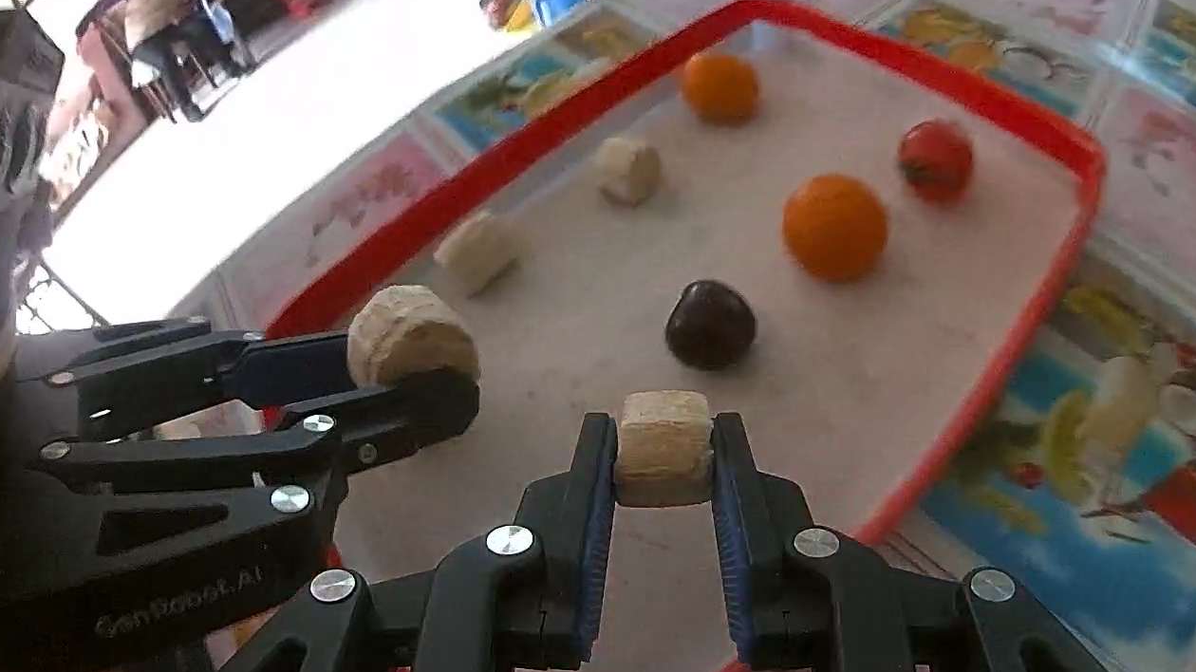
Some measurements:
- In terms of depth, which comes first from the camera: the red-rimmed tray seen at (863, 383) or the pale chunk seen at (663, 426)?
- the pale chunk
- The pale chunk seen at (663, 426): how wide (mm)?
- 17 millimeters
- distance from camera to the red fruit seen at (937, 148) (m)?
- 0.19 meters
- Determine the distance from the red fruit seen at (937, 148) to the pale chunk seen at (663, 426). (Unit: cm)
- 15 centimeters
